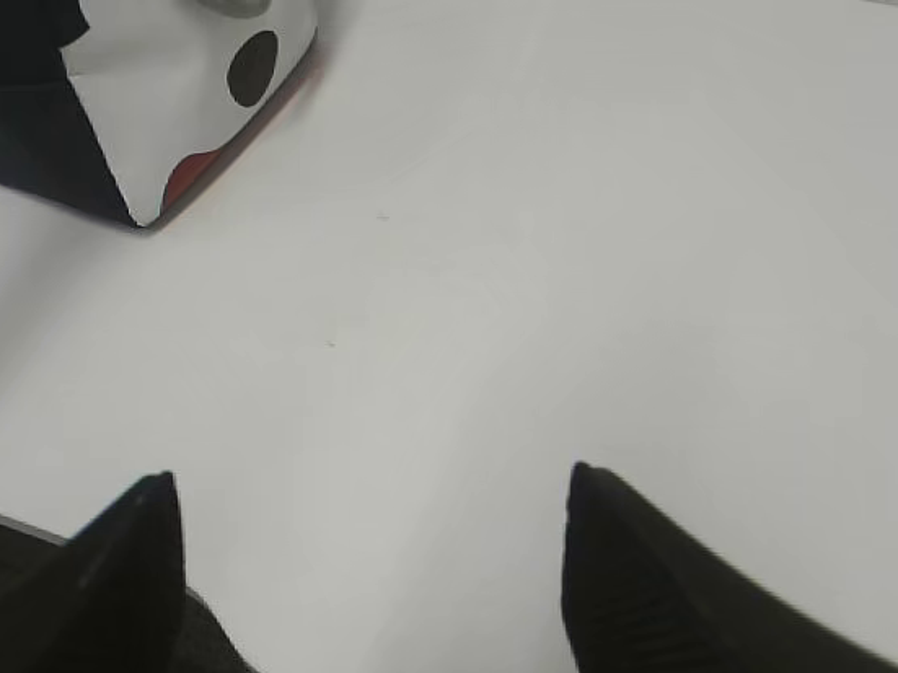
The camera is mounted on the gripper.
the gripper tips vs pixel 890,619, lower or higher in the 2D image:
Higher.
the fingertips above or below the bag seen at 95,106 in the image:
Below.
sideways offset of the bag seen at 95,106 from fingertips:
Left by 13.4 centimeters.
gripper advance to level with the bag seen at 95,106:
33.0 centimeters.
